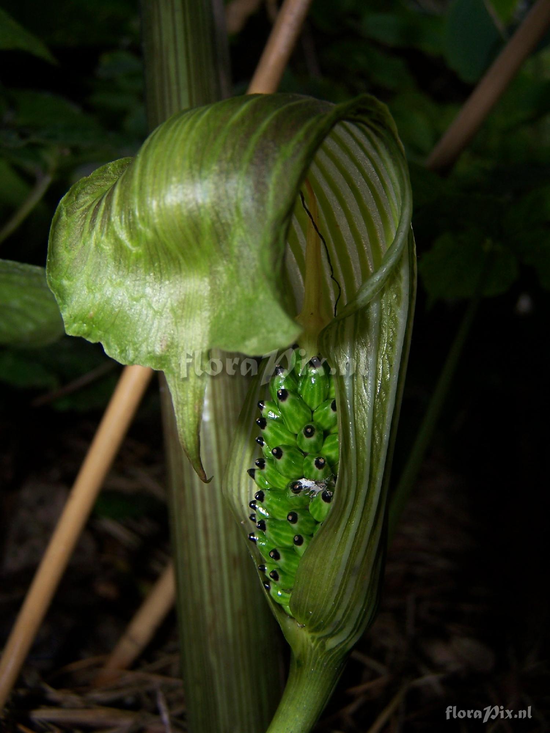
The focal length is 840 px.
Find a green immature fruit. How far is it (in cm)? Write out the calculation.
Location: (292, 472)
Edge pixels: (277, 602), (312, 358)
Apparent size = √((312 − 277)² + (602 − 358)²) = 246 px
Real size ≈ 3.7 cm
Distance = focal length × real size ÷ apparent size = 840 × 3.7 ÷ 246 = 12.6 cm
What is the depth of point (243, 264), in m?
0.099
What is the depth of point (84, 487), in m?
0.162
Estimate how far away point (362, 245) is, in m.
0.126
